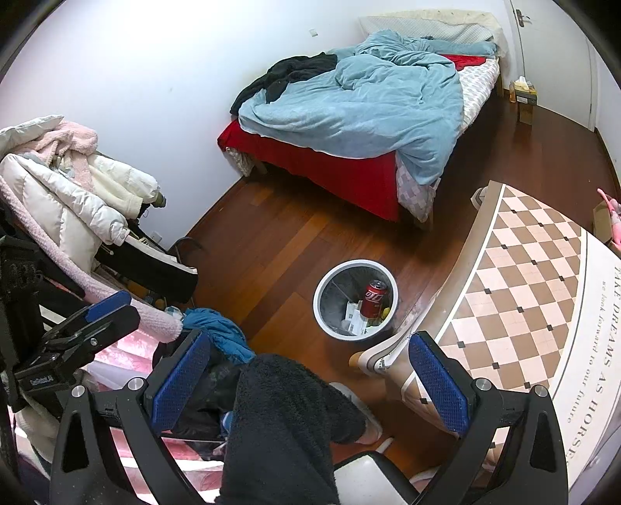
Locate a round white trash bin and estimate the distance from the camera (cm). -> (321, 306), 71.7 cm
Where in the image do you see a red cola can, and how far from the camera (in cm)? -> (374, 298), 69.2 cm
